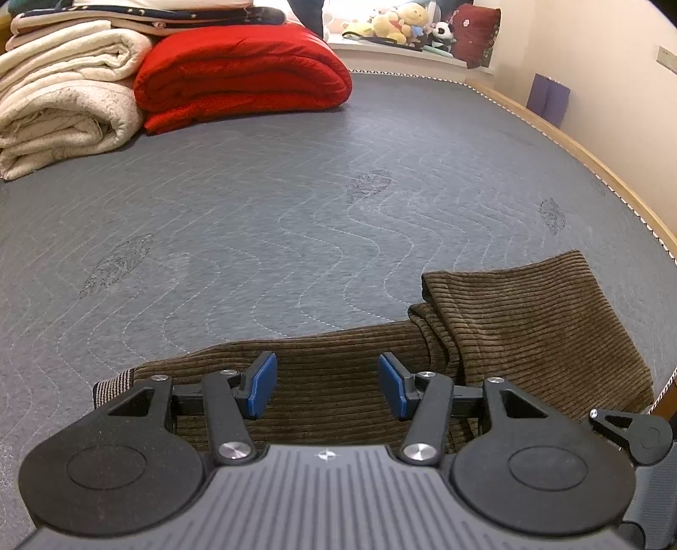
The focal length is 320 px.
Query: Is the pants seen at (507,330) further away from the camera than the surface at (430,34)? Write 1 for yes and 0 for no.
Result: 0
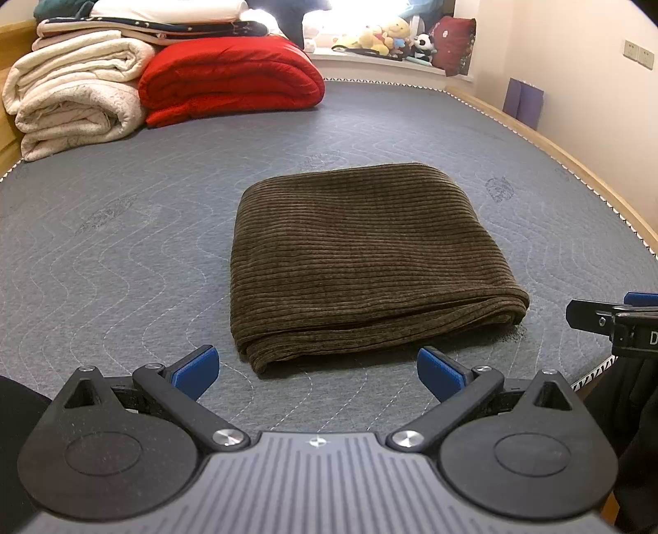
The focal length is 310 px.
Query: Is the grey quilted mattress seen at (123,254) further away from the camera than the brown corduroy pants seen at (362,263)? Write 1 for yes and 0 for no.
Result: 1
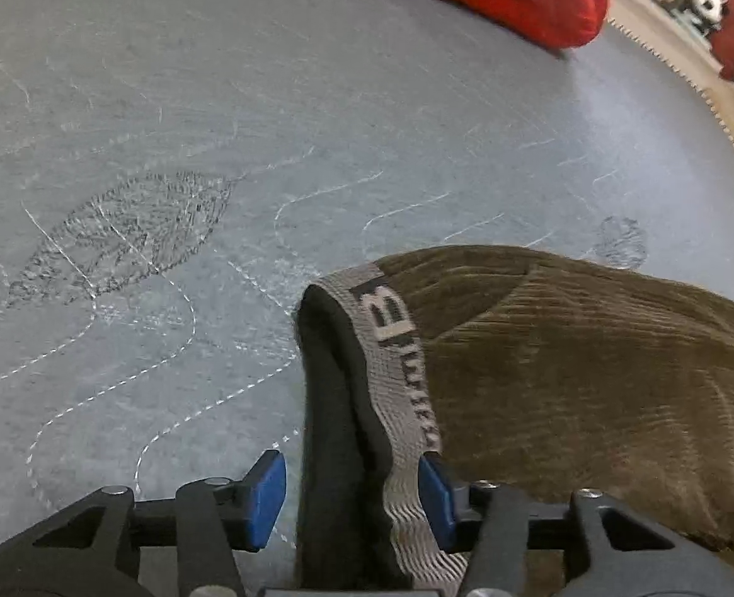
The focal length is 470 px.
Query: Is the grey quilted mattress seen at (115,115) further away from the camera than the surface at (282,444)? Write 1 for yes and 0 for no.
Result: 1
